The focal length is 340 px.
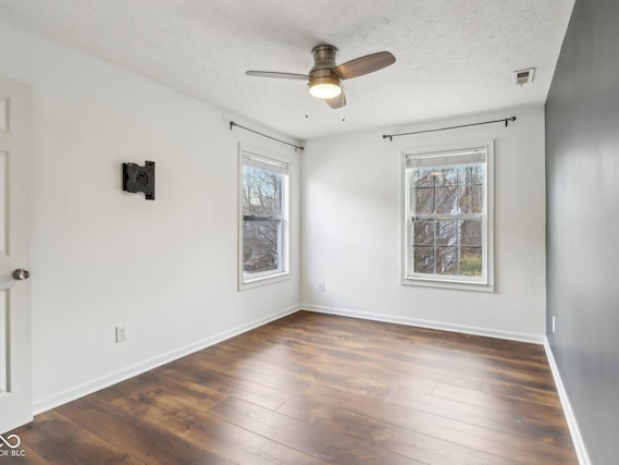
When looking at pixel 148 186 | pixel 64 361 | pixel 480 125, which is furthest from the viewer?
pixel 480 125

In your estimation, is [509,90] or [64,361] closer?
[64,361]

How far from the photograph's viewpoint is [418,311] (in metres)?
4.04

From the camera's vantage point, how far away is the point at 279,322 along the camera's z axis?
4266mm

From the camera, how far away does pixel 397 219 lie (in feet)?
13.6

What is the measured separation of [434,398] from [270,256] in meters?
2.71

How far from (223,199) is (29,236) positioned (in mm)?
1728

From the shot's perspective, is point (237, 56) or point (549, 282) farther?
point (549, 282)

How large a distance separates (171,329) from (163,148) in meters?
1.61

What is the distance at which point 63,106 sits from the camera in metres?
2.39

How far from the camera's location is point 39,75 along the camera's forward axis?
229 centimetres

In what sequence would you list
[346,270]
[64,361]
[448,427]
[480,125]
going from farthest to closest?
[346,270] > [480,125] > [64,361] > [448,427]

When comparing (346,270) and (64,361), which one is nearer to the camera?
(64,361)

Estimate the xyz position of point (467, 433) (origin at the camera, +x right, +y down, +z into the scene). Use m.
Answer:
(0.91, 1.16, 1.93)

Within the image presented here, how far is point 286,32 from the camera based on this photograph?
2197mm

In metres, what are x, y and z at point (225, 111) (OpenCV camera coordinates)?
(-0.88, -1.28, 3.63)

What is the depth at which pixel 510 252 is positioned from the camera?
11.7ft

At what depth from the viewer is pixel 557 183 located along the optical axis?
250 centimetres

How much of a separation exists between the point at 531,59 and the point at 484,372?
246cm

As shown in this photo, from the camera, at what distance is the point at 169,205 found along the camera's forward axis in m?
3.09

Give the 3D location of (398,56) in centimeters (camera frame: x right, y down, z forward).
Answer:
(66, -129, 247)

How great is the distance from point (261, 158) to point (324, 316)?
220cm

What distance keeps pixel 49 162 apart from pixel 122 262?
849 millimetres
